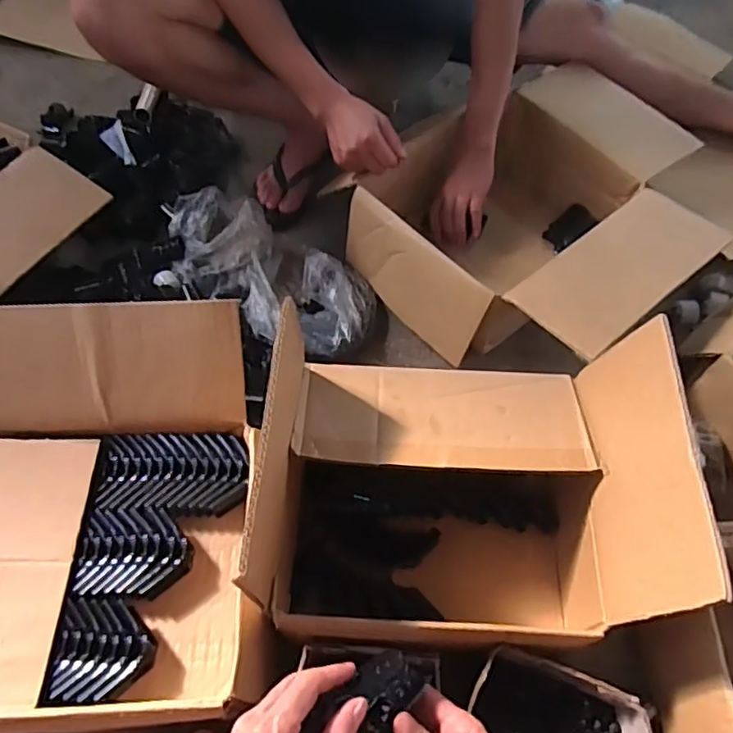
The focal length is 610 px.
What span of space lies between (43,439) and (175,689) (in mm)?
302

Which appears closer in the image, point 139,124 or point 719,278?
point 719,278

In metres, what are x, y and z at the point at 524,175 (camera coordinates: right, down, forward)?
(0.268, -0.325, 1.028)

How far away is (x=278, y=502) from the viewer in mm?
568

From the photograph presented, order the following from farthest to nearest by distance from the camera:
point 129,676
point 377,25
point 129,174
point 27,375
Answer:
point 377,25
point 129,174
point 27,375
point 129,676

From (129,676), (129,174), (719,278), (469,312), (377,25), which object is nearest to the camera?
(129,676)

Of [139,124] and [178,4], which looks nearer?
[178,4]

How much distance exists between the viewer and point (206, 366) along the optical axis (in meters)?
0.647

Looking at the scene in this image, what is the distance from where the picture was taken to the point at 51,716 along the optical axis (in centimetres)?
53.4

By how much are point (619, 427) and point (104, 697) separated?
544 millimetres

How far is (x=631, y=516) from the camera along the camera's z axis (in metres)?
0.550

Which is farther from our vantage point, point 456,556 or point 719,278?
point 719,278

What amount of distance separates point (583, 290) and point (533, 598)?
36.7 cm

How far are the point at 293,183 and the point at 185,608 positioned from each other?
67.6cm

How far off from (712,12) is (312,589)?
1.412 m

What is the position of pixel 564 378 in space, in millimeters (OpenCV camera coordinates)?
(221, 13, 675)

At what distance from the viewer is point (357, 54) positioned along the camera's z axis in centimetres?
116.6

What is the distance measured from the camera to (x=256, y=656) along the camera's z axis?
1.809 feet

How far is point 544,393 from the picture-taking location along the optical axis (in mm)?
659

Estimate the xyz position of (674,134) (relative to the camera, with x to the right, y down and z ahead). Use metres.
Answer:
(0.453, -0.342, 0.891)

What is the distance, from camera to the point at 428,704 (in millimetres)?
477

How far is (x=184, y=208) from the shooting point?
0.950 metres

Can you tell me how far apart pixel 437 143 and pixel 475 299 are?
0.987 feet
